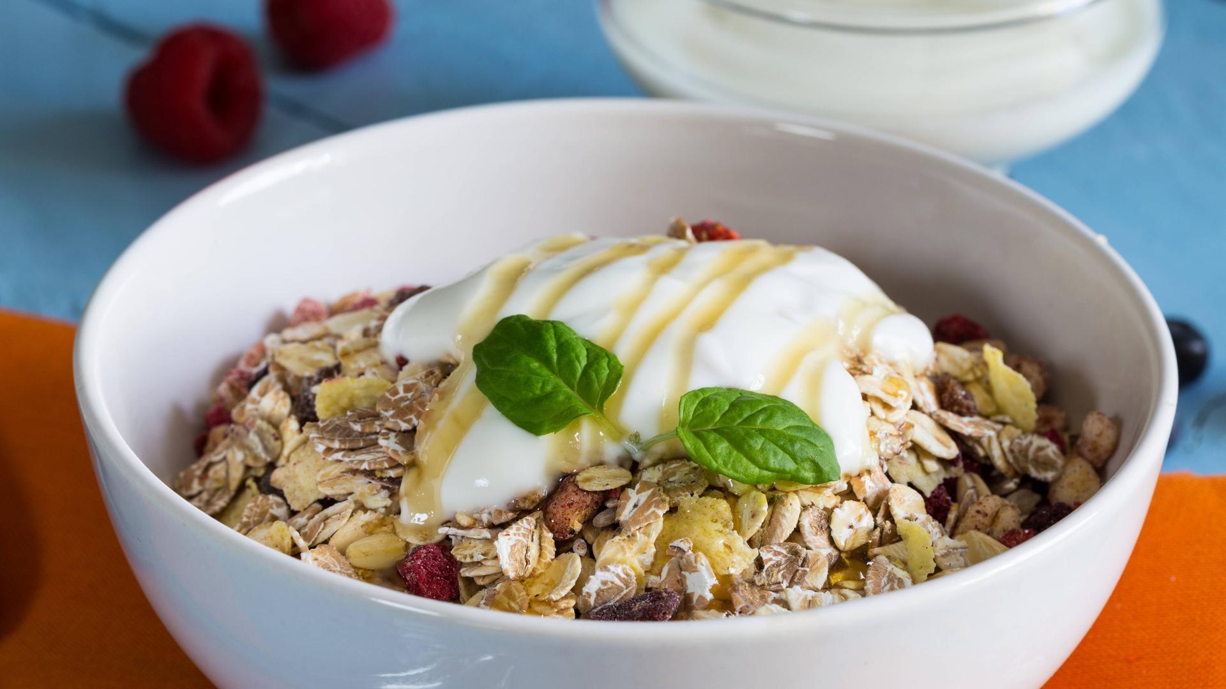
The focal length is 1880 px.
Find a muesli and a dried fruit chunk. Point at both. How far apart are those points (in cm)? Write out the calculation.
Muesli: at (654, 478), depth ≈ 24.9 cm
Dried fruit chunk: at (640, 607), depth ≈ 23.2 cm
Gap in the image plane ≈ 1.5 cm
Depth gap = 24.9 - 23.2 = 1.7 cm
Straight-line distance = √(gap in the image plane² + depth gap²) = √(1.5² + 1.7²) = 2.3 cm
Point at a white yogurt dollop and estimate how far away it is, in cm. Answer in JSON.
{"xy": [656, 353], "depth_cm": 25.8}
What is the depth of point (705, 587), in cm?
23.6
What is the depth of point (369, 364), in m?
0.278
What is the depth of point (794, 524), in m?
0.247
